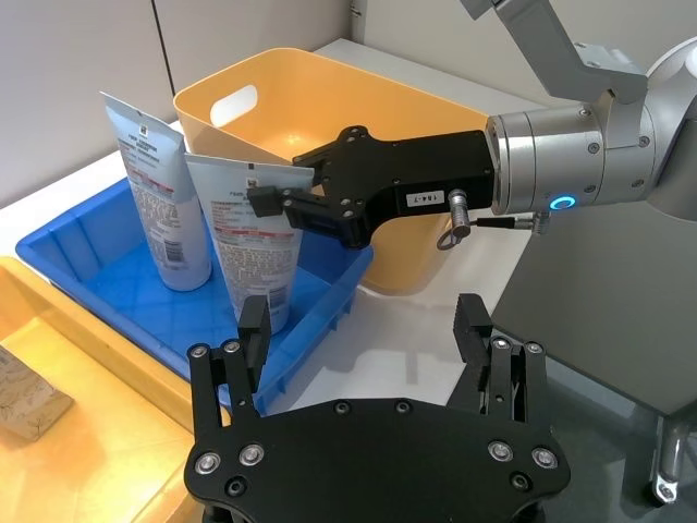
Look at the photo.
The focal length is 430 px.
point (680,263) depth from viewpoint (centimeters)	91.3
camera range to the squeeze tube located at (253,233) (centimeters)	27.9
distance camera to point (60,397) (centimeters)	32.2
